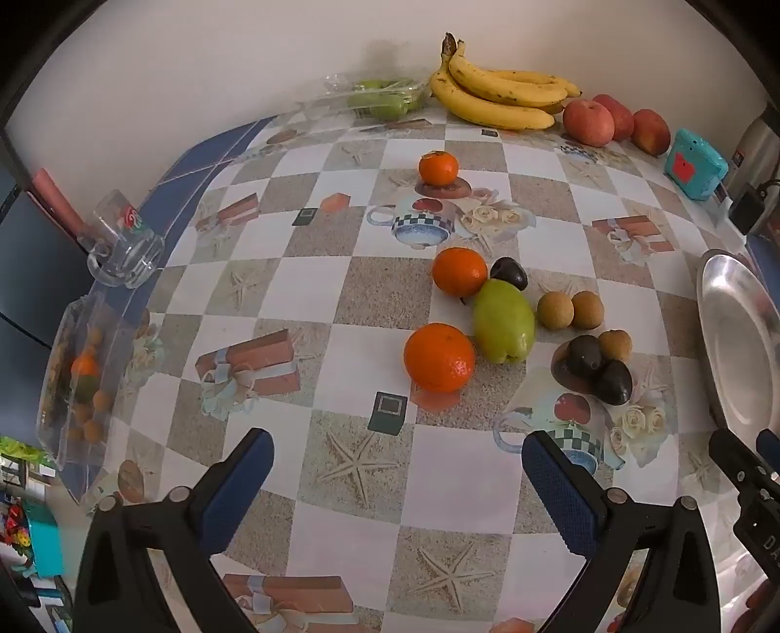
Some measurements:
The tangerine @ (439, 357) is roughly 4 cm across.
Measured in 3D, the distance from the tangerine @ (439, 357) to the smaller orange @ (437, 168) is 18 cm.
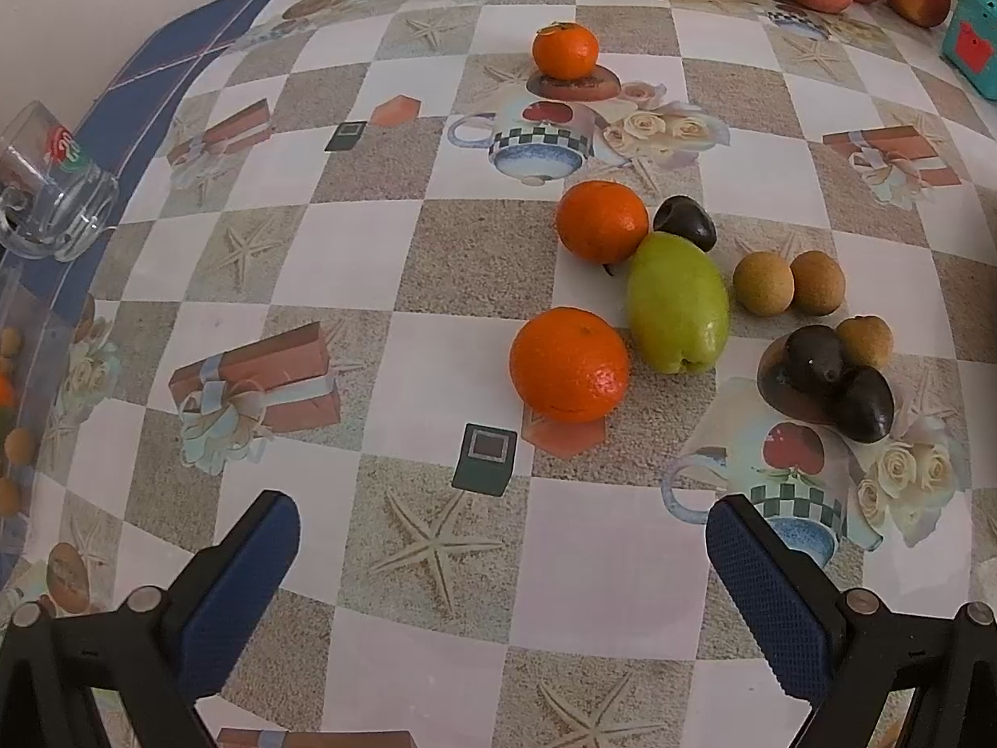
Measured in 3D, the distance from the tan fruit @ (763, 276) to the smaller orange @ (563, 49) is 16 cm.
